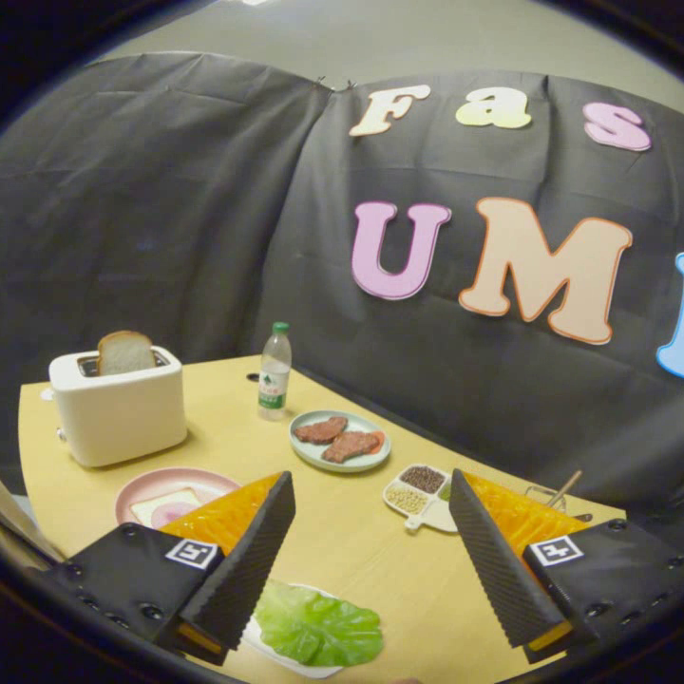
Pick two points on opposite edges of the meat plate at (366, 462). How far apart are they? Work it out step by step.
Real span ≈ 20.6 cm
Opposite edges: (289, 438), (391, 444)
Apparent span = √((391 − 289)² + (444 − 438)²) = 102 px
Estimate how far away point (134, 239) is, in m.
0.632
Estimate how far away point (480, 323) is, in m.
0.660
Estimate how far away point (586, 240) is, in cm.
49.3
